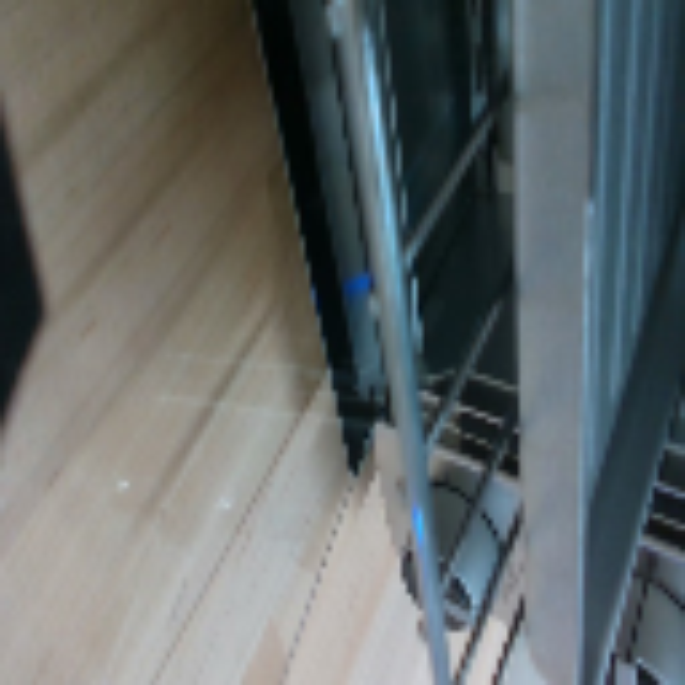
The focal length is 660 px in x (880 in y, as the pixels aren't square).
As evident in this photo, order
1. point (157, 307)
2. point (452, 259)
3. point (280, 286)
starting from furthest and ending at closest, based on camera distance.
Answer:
point (452, 259), point (280, 286), point (157, 307)

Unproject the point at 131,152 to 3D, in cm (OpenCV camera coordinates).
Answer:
(-4.7, -3.1, 14.8)

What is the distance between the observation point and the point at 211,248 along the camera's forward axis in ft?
0.575

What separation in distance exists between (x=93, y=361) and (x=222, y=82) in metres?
0.062

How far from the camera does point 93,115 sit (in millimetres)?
139

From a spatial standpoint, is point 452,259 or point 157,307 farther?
point 452,259

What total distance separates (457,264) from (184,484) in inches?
5.17

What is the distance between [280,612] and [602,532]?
0.114m

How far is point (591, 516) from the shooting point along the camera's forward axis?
0.579 ft

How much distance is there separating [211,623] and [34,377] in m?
0.091

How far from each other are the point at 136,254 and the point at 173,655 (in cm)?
8.9

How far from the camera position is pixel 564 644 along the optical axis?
147mm

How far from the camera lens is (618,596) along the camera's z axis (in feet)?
0.546

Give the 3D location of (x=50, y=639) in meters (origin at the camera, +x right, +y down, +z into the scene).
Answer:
(-0.066, 0.050, 0.150)

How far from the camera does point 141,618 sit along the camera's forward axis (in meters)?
0.176

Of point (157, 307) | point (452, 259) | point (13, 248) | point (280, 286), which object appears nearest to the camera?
point (13, 248)

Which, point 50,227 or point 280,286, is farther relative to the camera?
point 280,286

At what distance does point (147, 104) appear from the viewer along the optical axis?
0.494ft

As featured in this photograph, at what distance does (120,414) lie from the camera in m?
0.157

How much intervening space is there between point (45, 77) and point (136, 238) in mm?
33

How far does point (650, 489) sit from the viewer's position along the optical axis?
182mm

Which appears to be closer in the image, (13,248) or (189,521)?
(13,248)

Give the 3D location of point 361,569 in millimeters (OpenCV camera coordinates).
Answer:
(8, 78, 300)
